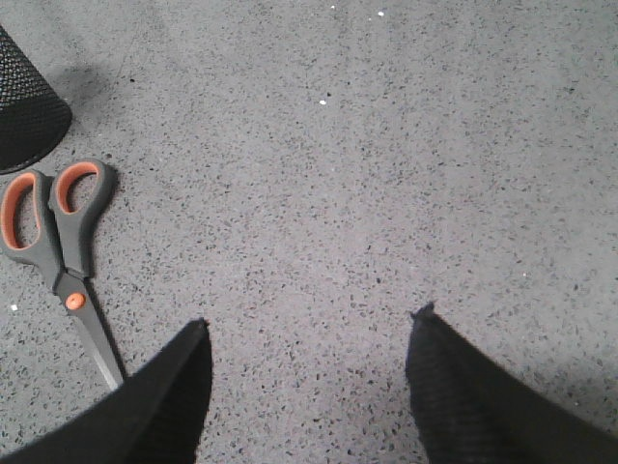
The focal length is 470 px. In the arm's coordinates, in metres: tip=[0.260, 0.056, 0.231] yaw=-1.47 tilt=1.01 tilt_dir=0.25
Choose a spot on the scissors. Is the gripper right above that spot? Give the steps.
Scissors: at (59, 250)
Going straight down, the gripper lands at: (374, 444)
Gap right in the image ≈ -0.180 m
Gap up in the image ≈ 0.119 m
Image right, in the arm's axes = (cos(yaw), sin(yaw)) = (cos(-1.47), sin(-1.47)) = (0.101, -0.995)
Image up, in the arm's axes = (-sin(yaw), cos(yaw)) = (0.995, 0.101)
Move = gap right × image right + gap up × image up = -0.180 × (0.101, -0.995) + 0.119 × (0.995, 0.101) = (0.100, 0.191) m
Target = tip + move = (0.260, 0.056) + (0.100, 0.191) = (0.360, 0.247) m
Length of the move = √(0.100² + 0.191²) = 0.216 m
Lined up (within 0.02 m)? 0.216 ≥ 0.02, so no
